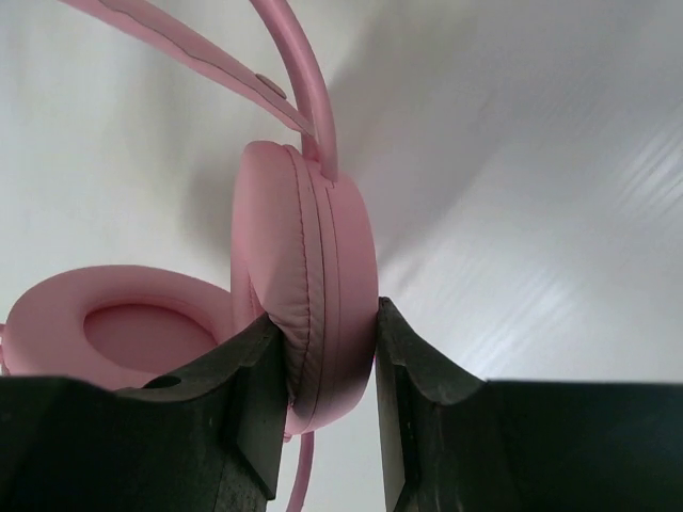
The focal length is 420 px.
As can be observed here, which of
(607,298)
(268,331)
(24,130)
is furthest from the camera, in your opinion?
(24,130)

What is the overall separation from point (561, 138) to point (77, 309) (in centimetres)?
22.5

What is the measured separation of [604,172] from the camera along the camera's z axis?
198 millimetres

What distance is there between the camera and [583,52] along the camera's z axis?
18.3 cm

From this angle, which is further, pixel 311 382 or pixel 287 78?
pixel 287 78

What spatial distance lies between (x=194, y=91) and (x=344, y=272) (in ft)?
0.561

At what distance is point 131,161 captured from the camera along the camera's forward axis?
259 mm

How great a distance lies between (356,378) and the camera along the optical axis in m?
0.126

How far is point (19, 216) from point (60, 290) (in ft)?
0.592

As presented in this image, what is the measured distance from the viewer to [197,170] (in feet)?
0.820

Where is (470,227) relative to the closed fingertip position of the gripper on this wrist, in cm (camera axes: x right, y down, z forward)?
(6.9, -3.2, 7.4)

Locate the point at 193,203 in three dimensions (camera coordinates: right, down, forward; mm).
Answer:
(-97, -31, 259)

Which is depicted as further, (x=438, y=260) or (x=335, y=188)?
(x=438, y=260)

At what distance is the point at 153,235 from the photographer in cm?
27.5

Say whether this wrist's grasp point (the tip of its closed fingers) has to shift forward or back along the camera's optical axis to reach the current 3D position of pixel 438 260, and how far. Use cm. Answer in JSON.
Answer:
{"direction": "forward", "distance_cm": 8.5}

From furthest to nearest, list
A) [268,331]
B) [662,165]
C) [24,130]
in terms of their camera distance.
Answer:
[24,130] → [662,165] → [268,331]

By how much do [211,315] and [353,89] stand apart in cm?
13.1

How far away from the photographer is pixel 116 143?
0.257 meters

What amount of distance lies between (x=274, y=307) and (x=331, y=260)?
20 millimetres

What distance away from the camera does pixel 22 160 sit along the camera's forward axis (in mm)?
279

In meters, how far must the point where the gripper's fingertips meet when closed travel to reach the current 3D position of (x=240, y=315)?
0.059

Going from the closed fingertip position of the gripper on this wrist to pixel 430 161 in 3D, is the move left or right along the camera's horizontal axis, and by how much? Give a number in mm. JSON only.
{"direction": "right", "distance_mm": 47}

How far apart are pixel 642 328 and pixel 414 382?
0.677ft

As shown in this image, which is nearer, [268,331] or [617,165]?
[268,331]

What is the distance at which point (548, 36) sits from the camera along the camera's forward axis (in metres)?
0.184

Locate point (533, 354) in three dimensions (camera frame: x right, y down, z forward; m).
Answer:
(0.105, 0.059, 0.241)

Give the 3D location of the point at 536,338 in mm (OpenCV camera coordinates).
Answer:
(106, 49, 237)
